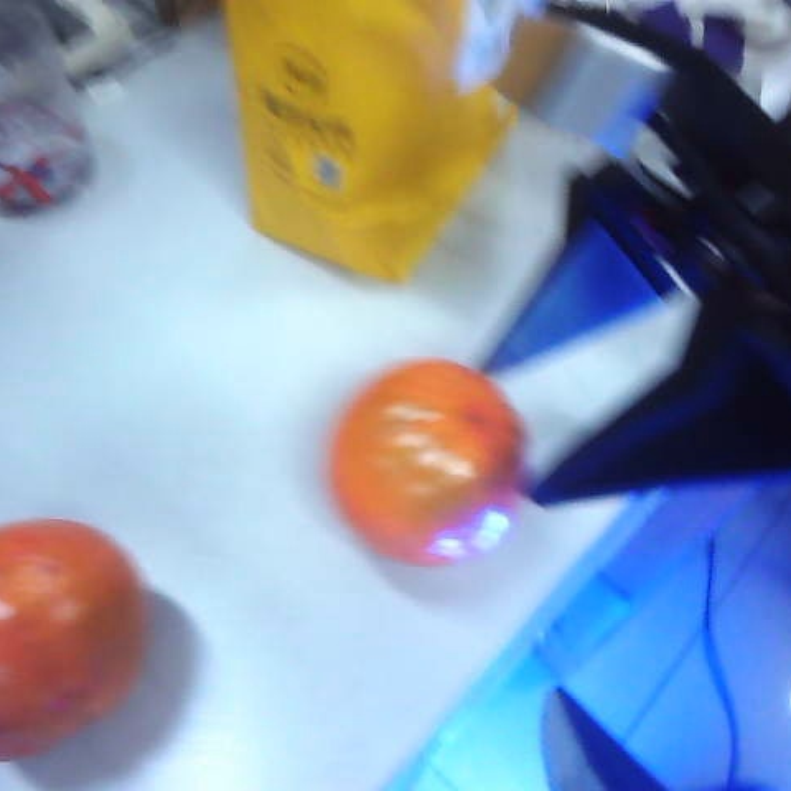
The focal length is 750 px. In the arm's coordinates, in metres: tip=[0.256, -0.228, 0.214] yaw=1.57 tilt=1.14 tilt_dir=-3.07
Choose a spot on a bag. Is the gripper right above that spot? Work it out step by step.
Bag: at (355, 124)
Spot straight below the gripper: below the image
Error right in the image: about 0.005 m
Error up in the image: about 0.250 m
Image right, in the arm's axes = (cos(yaw), sin(yaw)) = (cos(1.57), sin(1.57)) = (0.001, 1.000)
Image up, in the arm's axes = (-sin(yaw), cos(yaw)) = (-1.000, 0.001)
Move = error right * image right + error up * image up = 0.005 * (0.001, 1.000) + 0.250 * (-1.000, 0.001) = (-0.250, 0.005) m
Goal = tip + move = (0.256, -0.228) + (-0.250, 0.005) = (0.006, -0.223) m
Distance to move = sqrt((-0.250)^2 + 0.005^2) = 0.250 m
Lined up (within 0.02 m)? 0.250 >= 0.02, so no
